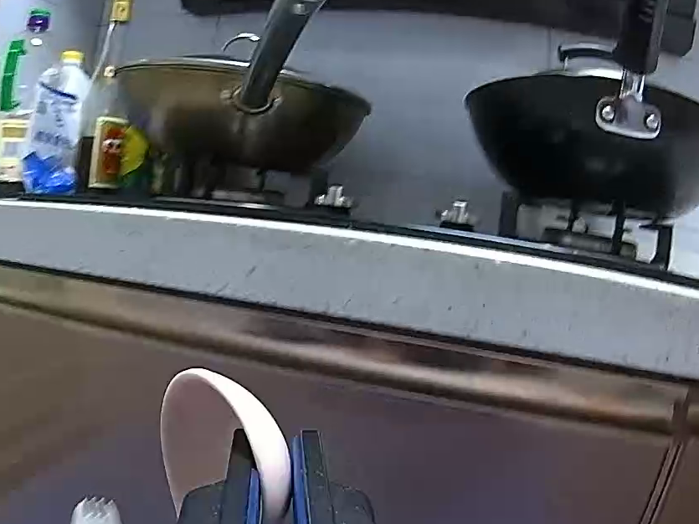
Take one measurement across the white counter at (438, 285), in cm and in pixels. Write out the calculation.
Actual size ≈ 4.6 cm
Opposite edges: (430, 333), (446, 242)
Size in the image = sqrt((446 - 430)^2 + (333 - 242)^2) = 92 px
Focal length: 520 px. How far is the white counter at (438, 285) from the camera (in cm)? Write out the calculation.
Distance = focal length * actual size / size in the image = 520 * 4.6 / 92 = 26.0 cm
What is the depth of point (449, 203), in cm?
76.9
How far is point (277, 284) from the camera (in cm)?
27.7
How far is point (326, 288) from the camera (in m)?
0.268
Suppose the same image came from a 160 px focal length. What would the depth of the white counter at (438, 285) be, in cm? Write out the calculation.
Distance = focal length * actual size / size in the image = 160 * 4.6 / 92 = 8.0 cm
